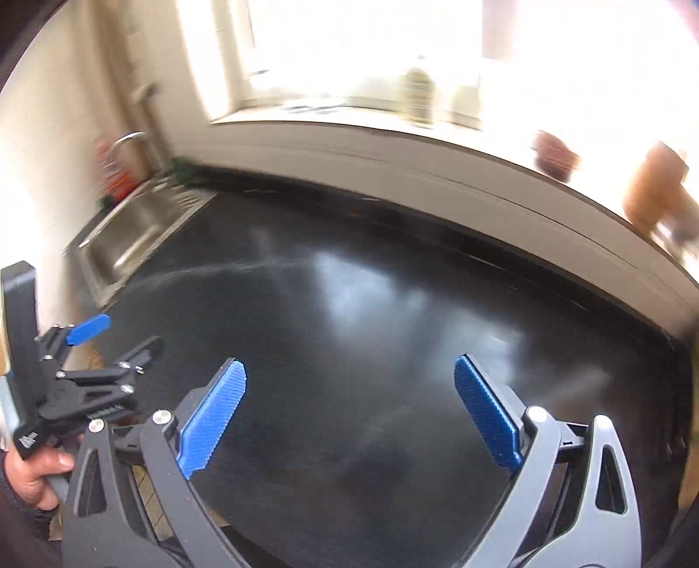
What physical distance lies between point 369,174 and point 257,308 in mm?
280

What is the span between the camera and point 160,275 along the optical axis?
0.43 metres

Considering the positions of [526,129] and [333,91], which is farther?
[333,91]

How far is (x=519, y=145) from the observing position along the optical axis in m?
0.28

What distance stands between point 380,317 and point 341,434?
0.523 feet

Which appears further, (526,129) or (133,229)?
(133,229)

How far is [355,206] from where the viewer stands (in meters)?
0.47

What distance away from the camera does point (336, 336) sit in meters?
0.34

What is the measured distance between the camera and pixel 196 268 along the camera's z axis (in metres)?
0.43

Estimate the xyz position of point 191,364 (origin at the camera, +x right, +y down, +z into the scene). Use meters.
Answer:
(-0.229, 0.111, 0.322)

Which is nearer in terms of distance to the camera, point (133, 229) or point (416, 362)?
point (416, 362)

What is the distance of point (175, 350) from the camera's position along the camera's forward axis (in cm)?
33.5

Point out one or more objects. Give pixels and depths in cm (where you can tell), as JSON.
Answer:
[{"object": "bottle", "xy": [417, 96], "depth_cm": 30.3}, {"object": "tan jar", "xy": [655, 192]}, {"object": "brown bowl", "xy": [557, 157], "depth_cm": 24.4}, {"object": "white window sill", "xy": [466, 136]}]

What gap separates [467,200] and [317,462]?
0.40 m

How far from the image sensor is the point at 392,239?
0.44 m

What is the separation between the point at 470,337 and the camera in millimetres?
326

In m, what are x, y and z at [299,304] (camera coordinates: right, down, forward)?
(-0.073, 0.025, 0.374)

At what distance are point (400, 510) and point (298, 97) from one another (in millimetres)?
661
